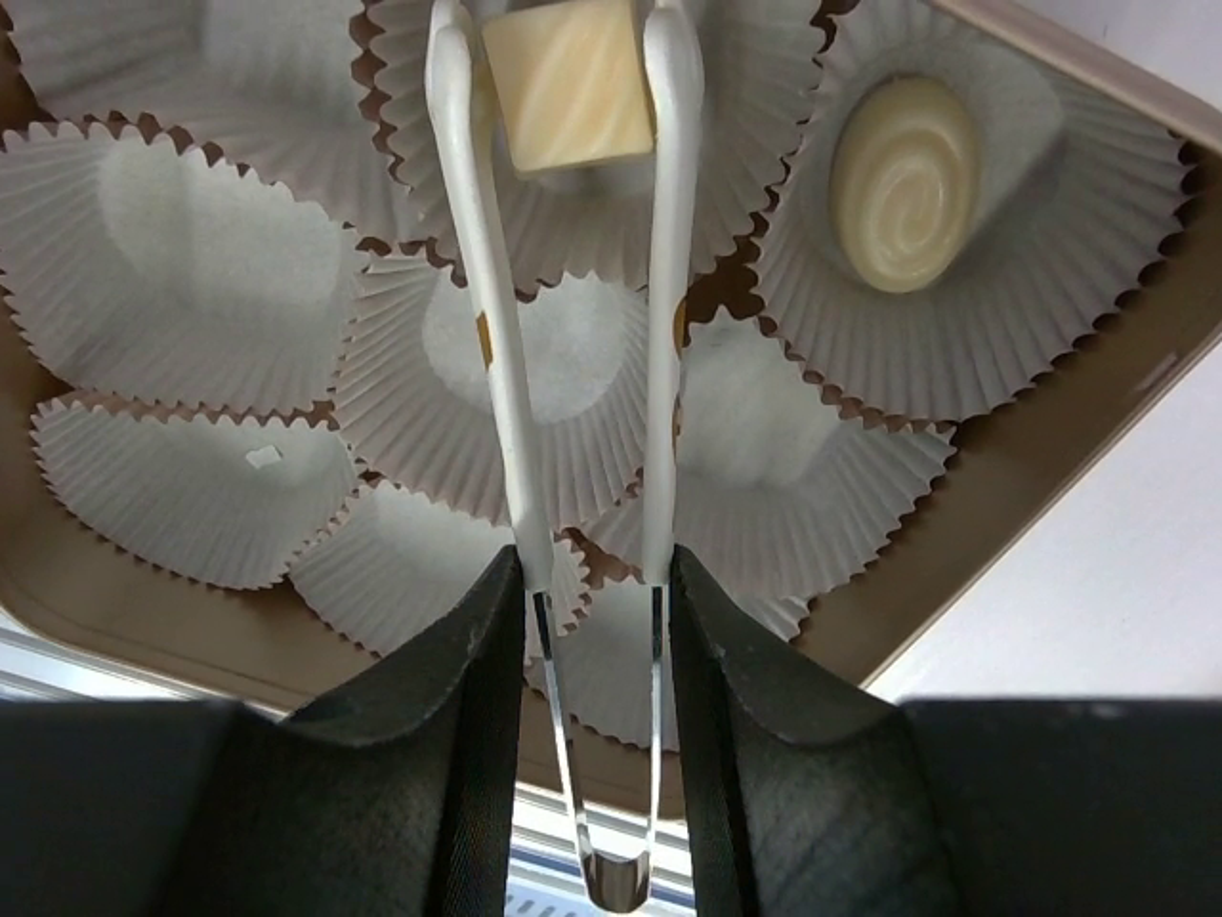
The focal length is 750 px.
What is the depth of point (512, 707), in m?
0.106
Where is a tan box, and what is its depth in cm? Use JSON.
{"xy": [252, 644], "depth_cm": 18.9}
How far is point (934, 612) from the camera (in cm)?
13.8
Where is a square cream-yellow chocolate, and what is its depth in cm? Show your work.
Position in the image: (562, 58)
Endpoints: (498, 96), (641, 71)
Span in the image = √((641 - 498)² + (96 - 71)²) = 145 px
Physical span ≈ 2.2 cm
Distance = focal length · physical span / span in the image = 750 · 2.2 / 145 = 11.4 cm
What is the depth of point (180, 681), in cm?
17.5
